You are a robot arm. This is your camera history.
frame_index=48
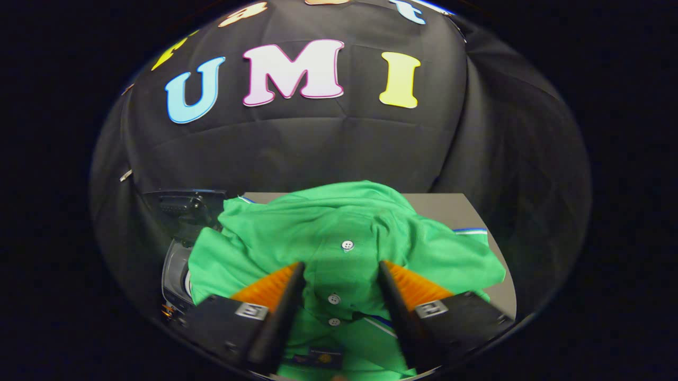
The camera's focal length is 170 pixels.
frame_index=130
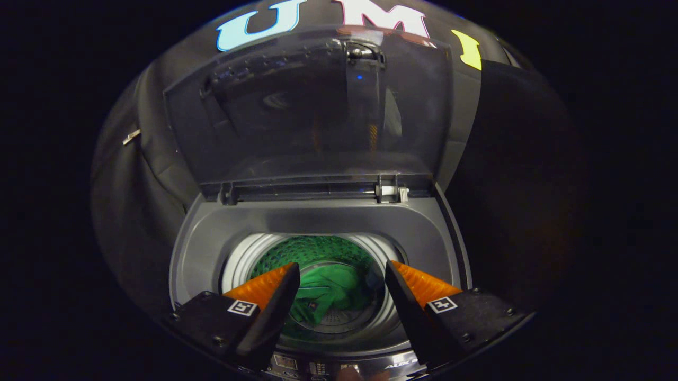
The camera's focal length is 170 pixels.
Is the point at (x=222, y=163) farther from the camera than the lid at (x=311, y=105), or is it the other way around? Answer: The point at (x=222, y=163).
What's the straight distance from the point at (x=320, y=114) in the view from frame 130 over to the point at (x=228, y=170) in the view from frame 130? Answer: 144 mm.
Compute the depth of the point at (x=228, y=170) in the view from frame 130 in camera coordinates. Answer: 191 mm.
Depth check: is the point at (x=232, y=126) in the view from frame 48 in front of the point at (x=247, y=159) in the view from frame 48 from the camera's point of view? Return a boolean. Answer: True
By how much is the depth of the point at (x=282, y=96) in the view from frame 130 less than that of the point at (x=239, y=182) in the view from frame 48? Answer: 550 mm.
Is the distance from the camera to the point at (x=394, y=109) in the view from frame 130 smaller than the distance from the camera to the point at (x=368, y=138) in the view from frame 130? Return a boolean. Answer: True
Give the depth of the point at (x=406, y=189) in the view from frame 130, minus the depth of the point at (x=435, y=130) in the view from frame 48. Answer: -455 mm.
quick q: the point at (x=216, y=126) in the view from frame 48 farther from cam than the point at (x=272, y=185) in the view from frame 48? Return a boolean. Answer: False
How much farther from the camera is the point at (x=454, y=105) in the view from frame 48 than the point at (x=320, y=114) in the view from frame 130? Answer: 399 mm.
